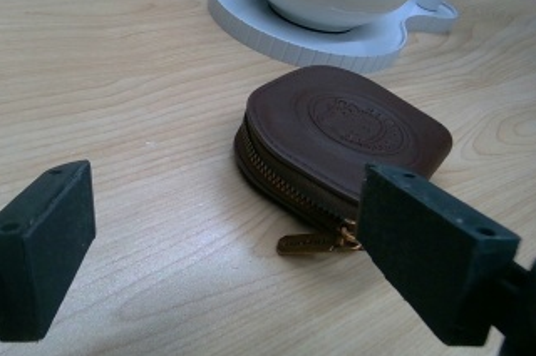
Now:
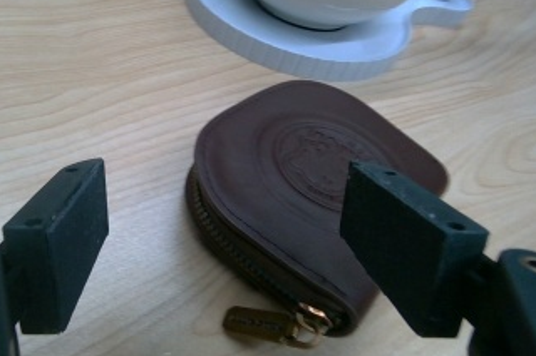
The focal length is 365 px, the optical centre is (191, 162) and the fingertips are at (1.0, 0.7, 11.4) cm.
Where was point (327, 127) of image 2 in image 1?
[349, 98]
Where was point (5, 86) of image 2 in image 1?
[70, 74]
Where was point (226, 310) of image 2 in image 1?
[279, 239]
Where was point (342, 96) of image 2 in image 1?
[357, 77]
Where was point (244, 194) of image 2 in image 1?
[291, 140]
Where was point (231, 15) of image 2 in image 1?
[253, 20]
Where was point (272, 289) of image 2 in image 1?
[320, 212]
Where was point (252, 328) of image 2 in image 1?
[303, 246]
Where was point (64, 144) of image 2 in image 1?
[126, 118]
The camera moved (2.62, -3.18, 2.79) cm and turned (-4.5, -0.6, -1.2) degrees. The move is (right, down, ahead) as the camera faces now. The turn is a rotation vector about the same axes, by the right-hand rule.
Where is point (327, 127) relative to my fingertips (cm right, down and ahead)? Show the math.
In image 1: (349, 98)
Lens distortion: small
Without the rotation = (349, 98) rotated by (4.5, 0.6, 1.2) degrees = (358, 71)
Disparity in y = 71 - 127 = -56 px
Pixels from centre = 71 - 162 = -91 px
Depth = (focal length × move down - pixels from centre × move ahead) / disparity = (365 × (-3.18) - (-91) × 2.79) / (-56) = (-1160.7 - (-253.89)) / (-56) = -906.81 / (-56) = 16.2 cm
Right of the camera = (x - centre x) × depth / focal length = (327 - 191) × 16.2 / 365 = 6.0 cm
Down from the camera = (y - centre y) × depth / focal length = (127 - 162) × 16.2 / 365 = -1.6 cm
Offset = (right, down, depth) - fingertips = (6.0, -1.6, 16.2) - (1.0, 0.7, 11.4) = (5.0, -2.3, 4.8) cm
Between the fingers? no
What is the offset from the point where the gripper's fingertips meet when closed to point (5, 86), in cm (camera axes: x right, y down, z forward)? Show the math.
In image 1: (70, 74)
Lens distortion: small
Without the rotation = (70, 74) rotated by (4.5, 0.6, 1.2) degrees = (74, 41)
Disparity in x = 74 - 5 = 69 px
Pixels from centre = 74 - 191 = -117 px
Depth = (focal length × move right - pixels from centre × move ahead) / disparity = (365 × 2.62 - (-117) × 2.79) / 69 = (956.3 - (-326.43)) / 69 = 1282.73 / 69 = 18.6 cm
Right of the camera = (x - centre x) × depth / focal length = (5 - 191) × 18.6 / 365 = -9.5 cm
Down from the camera = (y - centre y) × depth / focal length = (86 - 162) × 18.6 / 365 = -3.9 cm
Offset = (right, down, depth) - fingertips = (-9.5, -3.9, 18.6) - (1.0, 0.7, 11.4) = (-10.5, -4.6, 7.2) cm
Between the fingers? no
